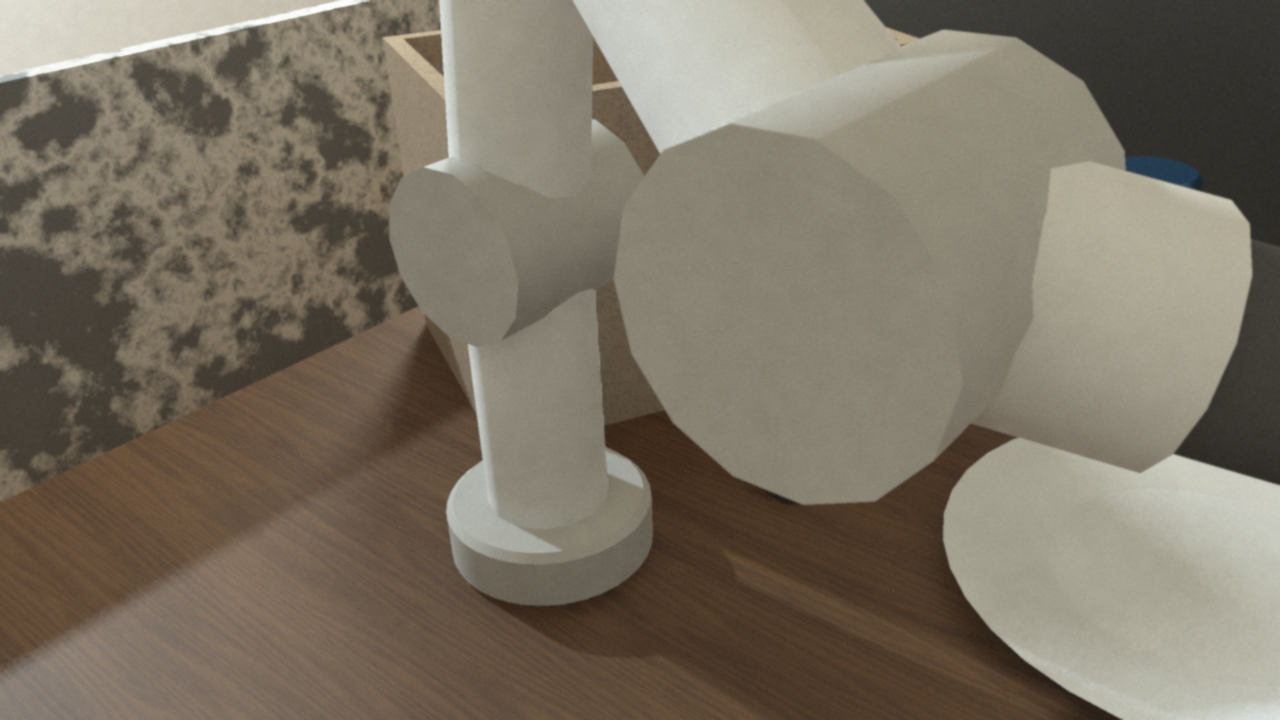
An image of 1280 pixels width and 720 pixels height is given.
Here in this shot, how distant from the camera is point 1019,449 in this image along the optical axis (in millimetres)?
649

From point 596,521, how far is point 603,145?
0.194 meters

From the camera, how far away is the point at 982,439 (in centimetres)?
68.6

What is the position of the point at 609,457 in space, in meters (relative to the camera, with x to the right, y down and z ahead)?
(-0.017, 0.055, 0.622)

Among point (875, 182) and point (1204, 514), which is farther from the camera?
point (1204, 514)

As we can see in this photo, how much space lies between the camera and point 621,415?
0.718 meters

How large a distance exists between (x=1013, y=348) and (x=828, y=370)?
0.125 feet

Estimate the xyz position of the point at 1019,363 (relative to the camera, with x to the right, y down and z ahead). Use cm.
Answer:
(7.9, 0.1, 22.8)

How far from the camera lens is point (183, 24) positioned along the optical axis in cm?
397.9

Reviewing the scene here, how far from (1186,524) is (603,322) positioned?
13.82 inches

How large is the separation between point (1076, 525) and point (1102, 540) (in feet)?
0.054

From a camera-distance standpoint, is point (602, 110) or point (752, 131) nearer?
point (752, 131)

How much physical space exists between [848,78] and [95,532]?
56.3cm

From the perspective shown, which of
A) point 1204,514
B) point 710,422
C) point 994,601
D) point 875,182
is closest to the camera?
point 875,182

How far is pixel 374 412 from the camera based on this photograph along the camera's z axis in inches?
29.20

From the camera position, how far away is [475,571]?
0.568m

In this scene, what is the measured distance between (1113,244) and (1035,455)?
0.451m

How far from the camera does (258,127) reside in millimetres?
905

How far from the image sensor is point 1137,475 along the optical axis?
0.635 m

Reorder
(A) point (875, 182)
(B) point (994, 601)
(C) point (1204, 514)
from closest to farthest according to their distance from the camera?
(A) point (875, 182) → (B) point (994, 601) → (C) point (1204, 514)

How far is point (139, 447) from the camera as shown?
715 mm

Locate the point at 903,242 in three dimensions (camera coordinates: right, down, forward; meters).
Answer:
(0.048, -0.021, 0.198)
